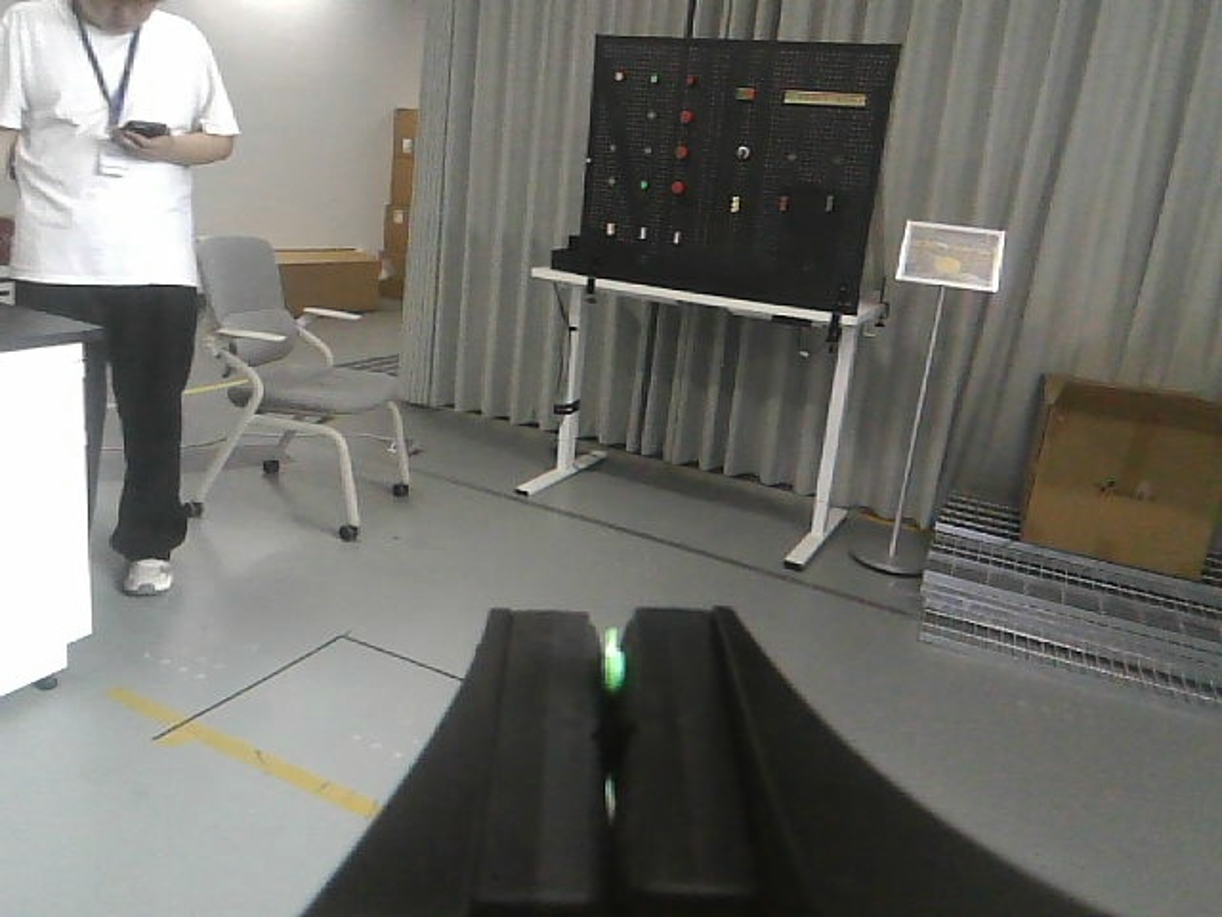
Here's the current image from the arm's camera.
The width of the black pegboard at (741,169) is 95.5 cm.
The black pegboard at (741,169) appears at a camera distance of 295.1 cm.
